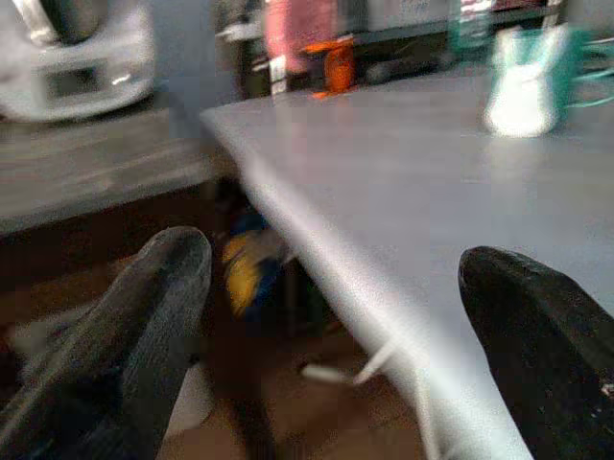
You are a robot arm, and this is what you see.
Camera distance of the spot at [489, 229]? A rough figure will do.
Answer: 25 cm
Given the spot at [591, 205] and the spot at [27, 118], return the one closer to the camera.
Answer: the spot at [591, 205]
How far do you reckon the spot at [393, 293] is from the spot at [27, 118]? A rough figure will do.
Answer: 73 cm
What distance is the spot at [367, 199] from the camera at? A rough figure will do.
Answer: 31 cm
